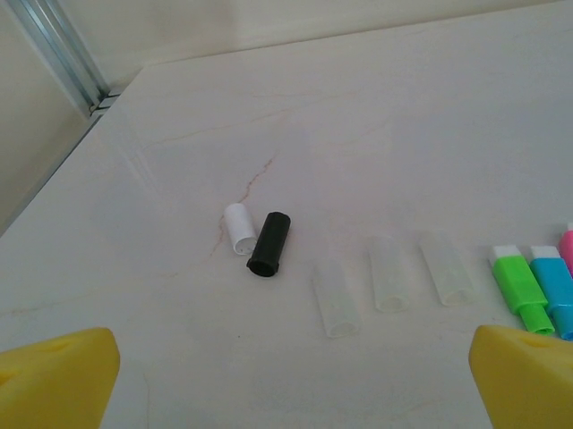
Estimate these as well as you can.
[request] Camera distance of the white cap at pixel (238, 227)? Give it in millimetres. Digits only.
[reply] 207
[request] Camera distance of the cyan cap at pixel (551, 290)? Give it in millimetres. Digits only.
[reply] 148
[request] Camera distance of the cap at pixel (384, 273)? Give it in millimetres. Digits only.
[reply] 181
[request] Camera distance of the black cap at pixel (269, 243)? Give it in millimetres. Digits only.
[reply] 193
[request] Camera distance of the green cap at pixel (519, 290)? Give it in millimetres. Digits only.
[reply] 150
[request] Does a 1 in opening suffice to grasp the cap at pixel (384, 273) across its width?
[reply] yes
